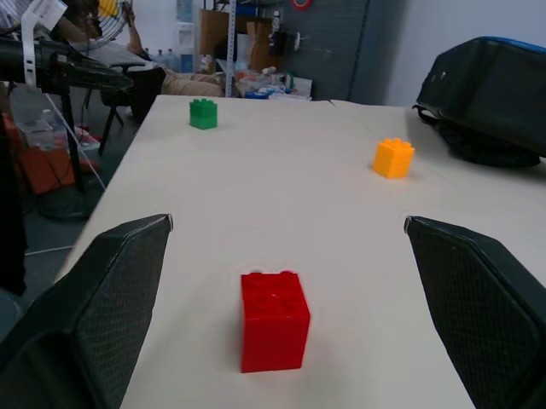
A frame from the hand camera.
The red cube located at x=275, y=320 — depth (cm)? 15.7 cm
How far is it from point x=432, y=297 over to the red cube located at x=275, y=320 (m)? 0.086 m
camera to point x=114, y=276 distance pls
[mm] 65 mm
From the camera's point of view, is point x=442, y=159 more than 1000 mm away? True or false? False
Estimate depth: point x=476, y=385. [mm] 69 mm
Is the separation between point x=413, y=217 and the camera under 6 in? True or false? True
